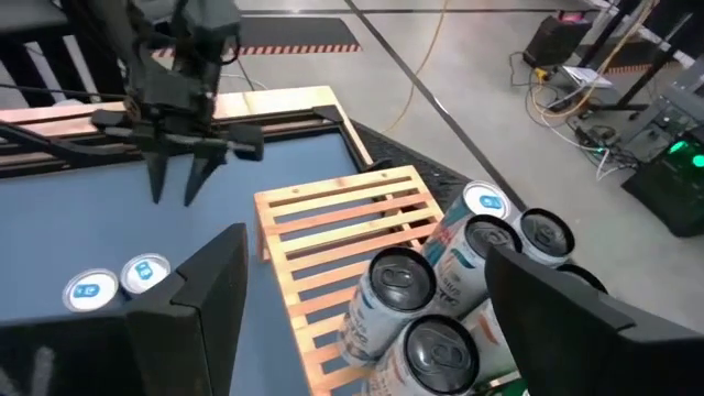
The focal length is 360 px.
larger camera distance the spot at [272, 215] or the spot at [591, 200]: The spot at [591, 200]
closer one (the spot at [150, 323], the spot at [209, 318]): The spot at [150, 323]
the spot at [106, 352] camera range: 4.3cm
the spot at [332, 301] z-depth: 40.7cm
depth reading for the spot at [597, 128]: 262.1cm
point-to-point distance the spot at [272, 215]–the spot at [150, 323]: 42.2cm
